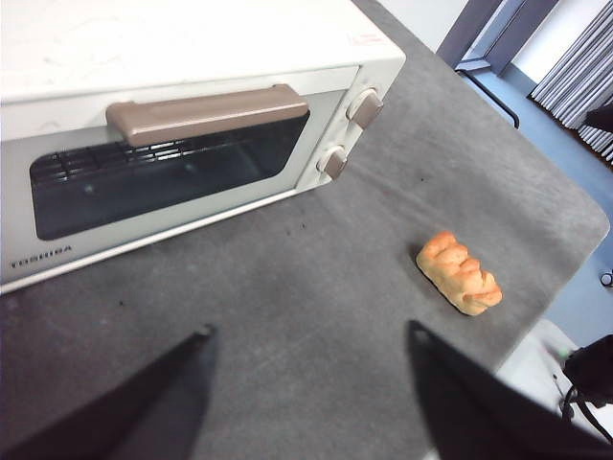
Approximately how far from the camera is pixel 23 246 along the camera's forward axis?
300 millimetres

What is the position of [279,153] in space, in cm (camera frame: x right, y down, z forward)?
(-3.4, -7.5, 42.4)

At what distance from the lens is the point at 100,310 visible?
366 mm

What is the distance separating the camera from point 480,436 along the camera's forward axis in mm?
77

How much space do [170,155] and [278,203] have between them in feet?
0.633

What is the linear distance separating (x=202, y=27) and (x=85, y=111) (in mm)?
109

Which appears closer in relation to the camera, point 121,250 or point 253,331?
point 121,250

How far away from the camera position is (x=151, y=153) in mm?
332

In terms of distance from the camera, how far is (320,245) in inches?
20.02

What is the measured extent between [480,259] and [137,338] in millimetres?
456

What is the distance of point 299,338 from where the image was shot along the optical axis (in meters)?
0.423

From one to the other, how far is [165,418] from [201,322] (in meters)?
0.318

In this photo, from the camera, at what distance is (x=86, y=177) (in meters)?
0.292

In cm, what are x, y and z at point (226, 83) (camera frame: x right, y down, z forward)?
(-5.7, -9.6, 28.5)

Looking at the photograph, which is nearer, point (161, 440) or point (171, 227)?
point (161, 440)

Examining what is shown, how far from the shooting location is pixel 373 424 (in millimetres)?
399

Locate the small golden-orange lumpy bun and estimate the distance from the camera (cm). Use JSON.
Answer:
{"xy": [458, 272], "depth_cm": 51.4}

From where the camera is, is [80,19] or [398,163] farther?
[398,163]
